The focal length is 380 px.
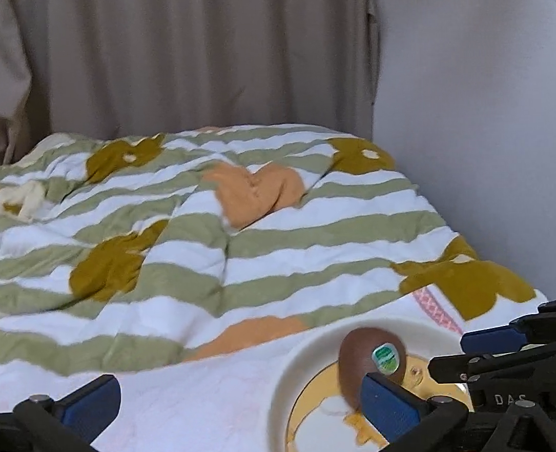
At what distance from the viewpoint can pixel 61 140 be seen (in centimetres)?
104.3

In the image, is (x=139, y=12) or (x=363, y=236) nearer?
(x=363, y=236)

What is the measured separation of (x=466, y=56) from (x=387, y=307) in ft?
2.516

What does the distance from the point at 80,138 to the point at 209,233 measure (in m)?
0.717

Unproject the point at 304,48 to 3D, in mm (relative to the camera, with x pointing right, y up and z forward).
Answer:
(104, 628, 1243)

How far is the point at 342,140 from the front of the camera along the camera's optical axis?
1092 mm

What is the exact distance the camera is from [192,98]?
48.35 inches

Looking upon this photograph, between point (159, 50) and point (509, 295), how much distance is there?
1153mm

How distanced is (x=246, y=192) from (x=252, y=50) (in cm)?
65.3

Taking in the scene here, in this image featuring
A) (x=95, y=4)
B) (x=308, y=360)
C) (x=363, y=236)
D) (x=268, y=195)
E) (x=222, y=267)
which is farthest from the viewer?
(x=95, y=4)

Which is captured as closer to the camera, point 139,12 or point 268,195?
point 268,195

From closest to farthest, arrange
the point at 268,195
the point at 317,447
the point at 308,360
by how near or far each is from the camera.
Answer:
the point at 317,447, the point at 308,360, the point at 268,195

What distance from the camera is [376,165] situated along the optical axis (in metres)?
0.981

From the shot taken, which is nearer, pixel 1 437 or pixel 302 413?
pixel 1 437

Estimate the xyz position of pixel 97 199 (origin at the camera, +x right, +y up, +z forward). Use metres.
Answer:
(-0.414, 0.074, 0.817)

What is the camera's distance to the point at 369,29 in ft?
3.663

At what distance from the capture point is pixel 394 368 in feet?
0.808

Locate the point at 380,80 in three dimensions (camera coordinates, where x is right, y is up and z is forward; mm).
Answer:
(348, 496, 1194)

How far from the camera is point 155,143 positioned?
1.058 meters

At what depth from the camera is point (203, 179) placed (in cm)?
81.6

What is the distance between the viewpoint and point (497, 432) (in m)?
0.072

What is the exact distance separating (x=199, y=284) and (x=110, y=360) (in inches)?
7.34

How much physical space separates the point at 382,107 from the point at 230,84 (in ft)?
1.673
